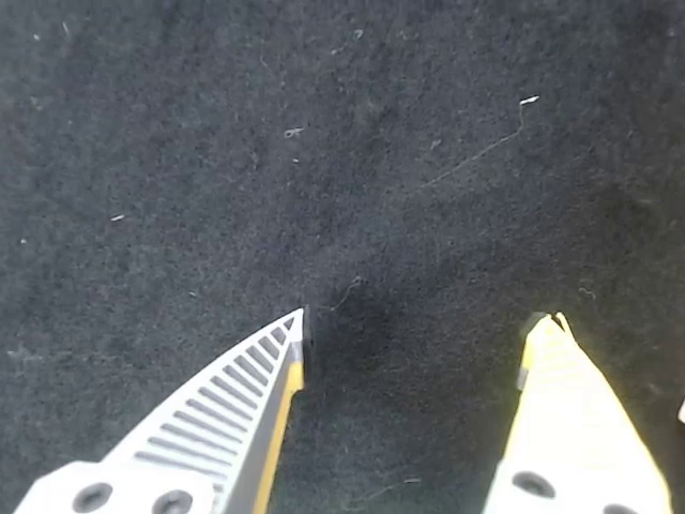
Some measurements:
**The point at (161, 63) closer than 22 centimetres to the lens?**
yes

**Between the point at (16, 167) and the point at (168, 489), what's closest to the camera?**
the point at (168, 489)

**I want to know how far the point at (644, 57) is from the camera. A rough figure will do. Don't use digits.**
thirteen centimetres

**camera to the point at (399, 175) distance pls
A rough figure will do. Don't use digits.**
fourteen centimetres

